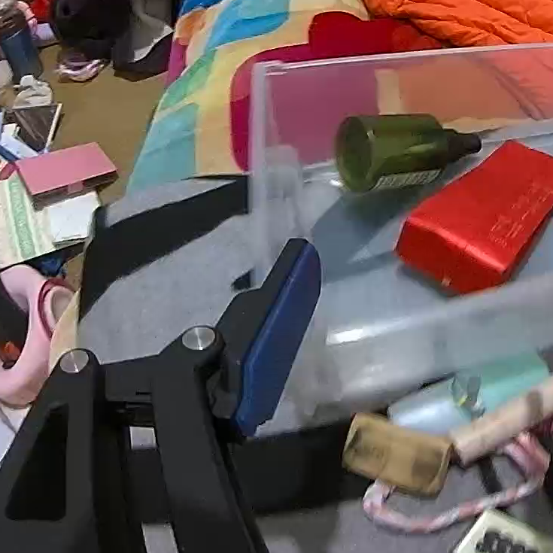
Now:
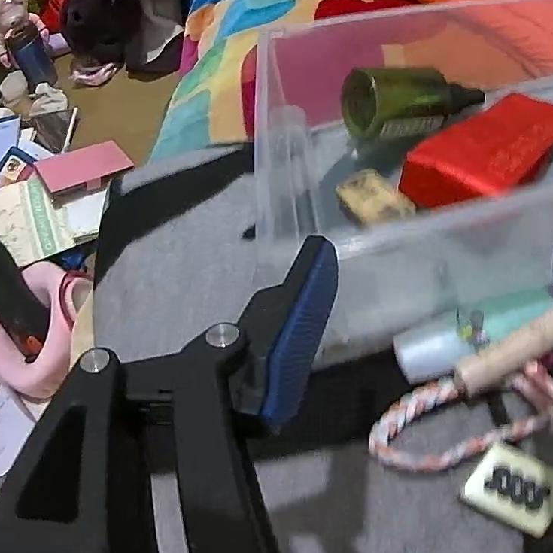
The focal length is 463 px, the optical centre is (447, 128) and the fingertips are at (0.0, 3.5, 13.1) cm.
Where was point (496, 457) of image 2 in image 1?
[488, 523]
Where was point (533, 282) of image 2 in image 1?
[528, 348]
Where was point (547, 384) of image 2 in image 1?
[537, 452]
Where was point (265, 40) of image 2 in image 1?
[261, 77]
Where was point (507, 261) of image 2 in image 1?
[504, 326]
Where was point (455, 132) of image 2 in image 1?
[454, 192]
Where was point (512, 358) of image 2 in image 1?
[507, 426]
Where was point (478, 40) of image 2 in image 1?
[474, 69]
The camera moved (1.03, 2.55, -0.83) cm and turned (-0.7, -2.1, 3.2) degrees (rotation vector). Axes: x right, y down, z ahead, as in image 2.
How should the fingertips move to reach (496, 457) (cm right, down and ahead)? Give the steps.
In image 1: (488, 523)
Lens distortion: too large to triangulate
Estimated depth ≈ 13.2 cm
Right of the camera ≈ 1.7 cm
Down from the camera ≈ 11.6 cm
Offset = (right, down, depth) - fingertips = (1.7, 11.6, 13.2) - (0.0, 3.5, 13.1) = (1.7, 8.1, 0.1) cm
Between the fingers? no
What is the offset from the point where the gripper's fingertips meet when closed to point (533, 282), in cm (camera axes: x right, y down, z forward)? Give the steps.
In image 1: (528, 348)
Lens distortion: too large to triangulate
Estimated depth ≈ 19.4 cm
Right of the camera ≈ 3.8 cm
Down from the camera ≈ 6.8 cm
Offset = (right, down, depth) - fingertips = (3.8, 6.8, 19.4) - (0.0, 3.5, 13.1) = (3.8, 3.3, 6.3) cm
Between the fingers? no
